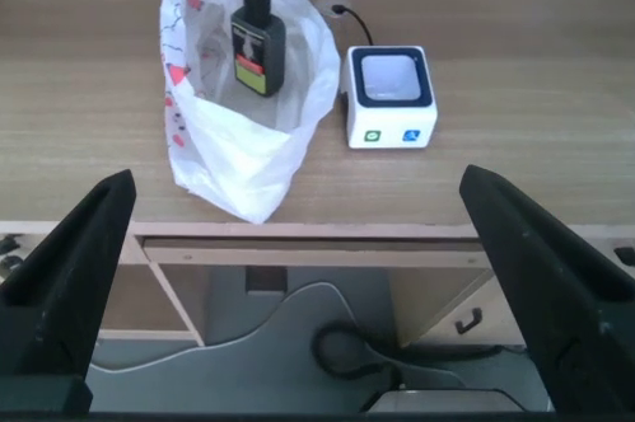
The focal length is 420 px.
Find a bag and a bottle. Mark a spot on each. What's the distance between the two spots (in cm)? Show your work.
Bag: at (238, 134), depth ≈ 35.8 cm
Bottle: at (258, 27), depth ≈ 47.0 cm
Difference across the image ≈ 14.0 cm
Depth difference = 47.0 - 35.8 = 11.2 cm
Total distance = √(difference across the image² + depth difference²) = √(14.0² + 11.2²) = 17.9 cm
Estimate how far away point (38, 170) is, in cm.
48.5
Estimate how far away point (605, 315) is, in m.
0.076
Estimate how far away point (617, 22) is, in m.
0.631
